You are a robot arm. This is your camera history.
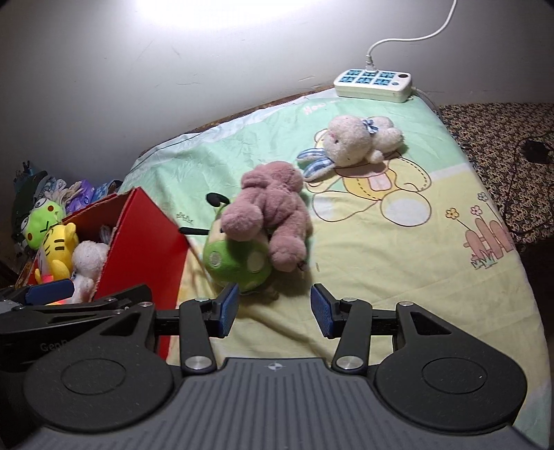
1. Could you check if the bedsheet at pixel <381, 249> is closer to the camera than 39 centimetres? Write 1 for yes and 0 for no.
1
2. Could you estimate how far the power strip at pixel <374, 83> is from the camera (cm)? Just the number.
45.1
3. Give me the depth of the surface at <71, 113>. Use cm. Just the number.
58.4
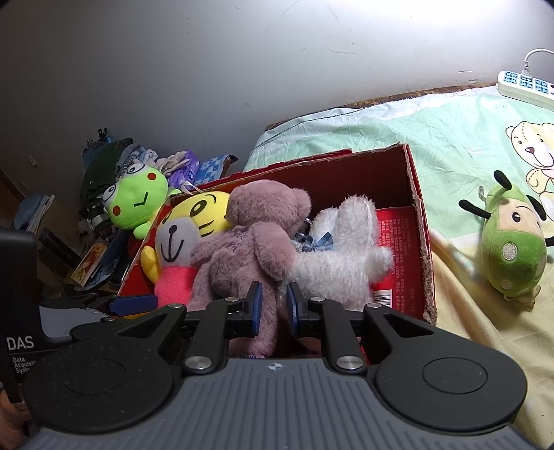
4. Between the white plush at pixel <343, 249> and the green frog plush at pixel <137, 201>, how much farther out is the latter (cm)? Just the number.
26.7
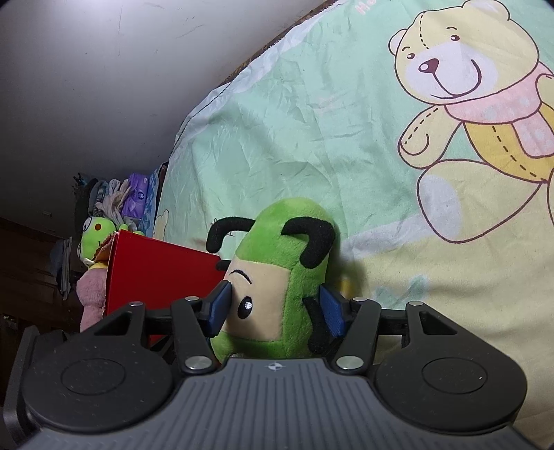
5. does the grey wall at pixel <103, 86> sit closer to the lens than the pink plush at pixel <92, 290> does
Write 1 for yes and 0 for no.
0
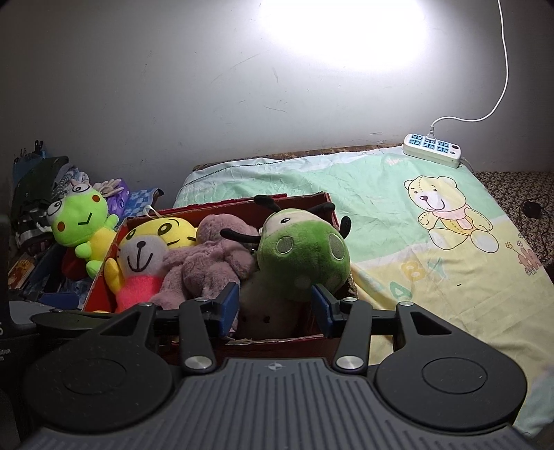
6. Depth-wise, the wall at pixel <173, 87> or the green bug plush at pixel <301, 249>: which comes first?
green bug plush
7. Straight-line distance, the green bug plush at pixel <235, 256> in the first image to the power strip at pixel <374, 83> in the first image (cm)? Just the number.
44.9
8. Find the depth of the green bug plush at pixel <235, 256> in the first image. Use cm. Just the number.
26.1
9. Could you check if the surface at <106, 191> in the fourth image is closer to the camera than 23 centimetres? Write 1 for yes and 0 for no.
0
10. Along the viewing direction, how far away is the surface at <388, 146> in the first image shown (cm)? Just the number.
34.5
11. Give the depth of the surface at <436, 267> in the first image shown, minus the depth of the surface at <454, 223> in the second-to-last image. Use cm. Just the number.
11.1
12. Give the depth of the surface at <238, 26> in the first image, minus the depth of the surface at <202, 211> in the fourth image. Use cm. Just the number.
12.7
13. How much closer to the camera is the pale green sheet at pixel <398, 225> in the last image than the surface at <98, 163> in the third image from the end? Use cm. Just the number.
17.3
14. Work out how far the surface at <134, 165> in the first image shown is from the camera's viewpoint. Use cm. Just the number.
67.9
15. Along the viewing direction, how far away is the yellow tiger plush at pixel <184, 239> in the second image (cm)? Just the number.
24.1
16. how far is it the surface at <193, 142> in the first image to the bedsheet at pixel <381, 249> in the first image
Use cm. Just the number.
51.6
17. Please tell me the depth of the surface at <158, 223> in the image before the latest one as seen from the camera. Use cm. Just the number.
51.6
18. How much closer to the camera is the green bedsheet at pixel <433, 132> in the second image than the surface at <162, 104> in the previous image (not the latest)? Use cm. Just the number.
19.2
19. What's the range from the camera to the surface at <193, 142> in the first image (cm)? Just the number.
60.1
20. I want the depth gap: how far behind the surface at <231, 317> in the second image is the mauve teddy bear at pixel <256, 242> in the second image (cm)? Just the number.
8.7
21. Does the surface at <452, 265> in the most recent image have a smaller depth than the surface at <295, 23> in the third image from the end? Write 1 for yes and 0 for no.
1
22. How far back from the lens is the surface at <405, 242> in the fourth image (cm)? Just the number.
40.8
